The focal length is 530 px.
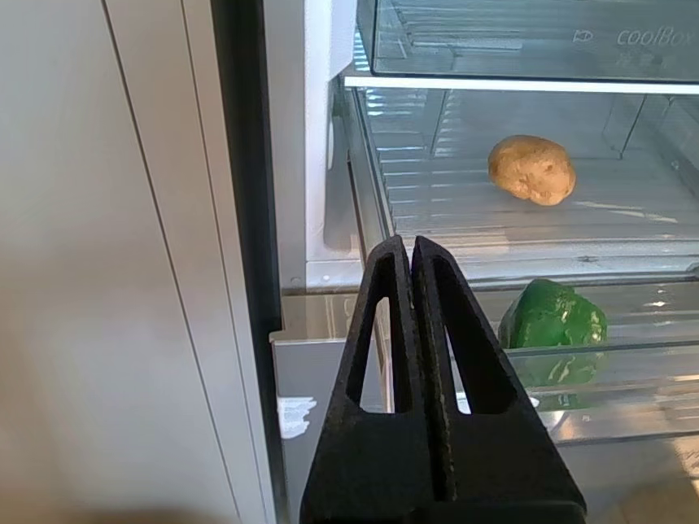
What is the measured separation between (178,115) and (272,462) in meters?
0.717

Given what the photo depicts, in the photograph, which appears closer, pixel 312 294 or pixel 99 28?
pixel 99 28

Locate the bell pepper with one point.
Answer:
(553, 327)

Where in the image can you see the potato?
(531, 169)

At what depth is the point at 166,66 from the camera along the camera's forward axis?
1.384ft

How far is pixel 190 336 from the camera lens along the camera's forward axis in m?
0.666

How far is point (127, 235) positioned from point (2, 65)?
0.184 metres

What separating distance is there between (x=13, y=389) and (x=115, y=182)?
372 mm

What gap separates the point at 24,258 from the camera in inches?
20.91

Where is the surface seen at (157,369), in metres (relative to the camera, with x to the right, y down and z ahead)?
(-0.256, 0.144, 0.704)

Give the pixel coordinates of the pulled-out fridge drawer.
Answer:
[696, 399]

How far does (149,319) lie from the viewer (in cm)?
62.9

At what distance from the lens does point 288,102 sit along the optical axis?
43.5 centimetres

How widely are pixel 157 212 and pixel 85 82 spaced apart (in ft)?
0.457

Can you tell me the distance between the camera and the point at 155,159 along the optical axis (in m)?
0.479

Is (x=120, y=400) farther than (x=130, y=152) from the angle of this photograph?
Yes

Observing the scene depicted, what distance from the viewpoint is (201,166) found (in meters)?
0.494

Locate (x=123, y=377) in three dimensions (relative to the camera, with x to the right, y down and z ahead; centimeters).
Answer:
(-30.0, 15.3, 70.1)

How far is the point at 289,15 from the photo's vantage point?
38.7 centimetres
